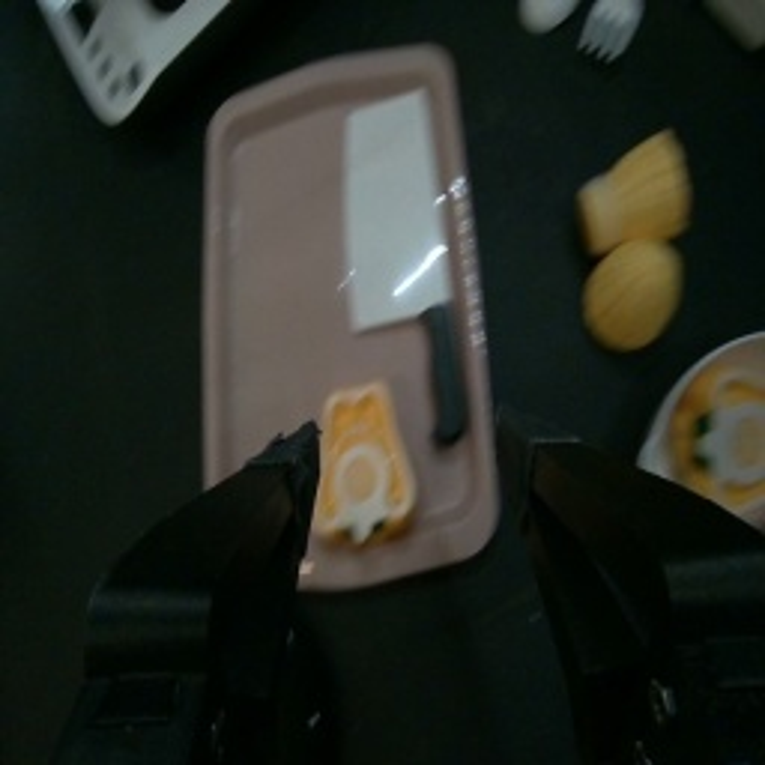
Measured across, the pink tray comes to 0.161 metres.
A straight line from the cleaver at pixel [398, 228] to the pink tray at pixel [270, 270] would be 0.080 metres long.
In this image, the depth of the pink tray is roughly 0.283 metres.
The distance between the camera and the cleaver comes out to 0.273 metres.
